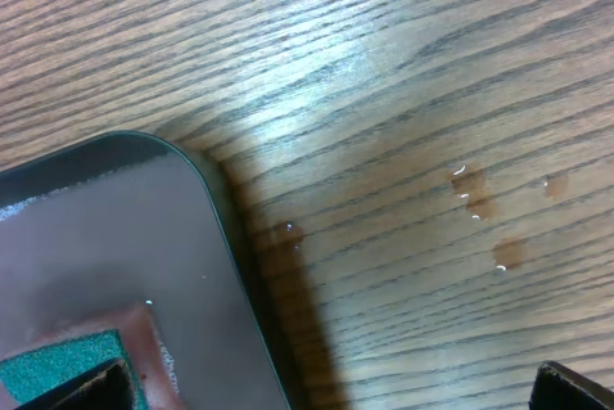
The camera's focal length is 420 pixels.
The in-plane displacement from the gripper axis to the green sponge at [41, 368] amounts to 117 mm to the left and 49 mm down.
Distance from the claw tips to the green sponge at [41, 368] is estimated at 138 mm.
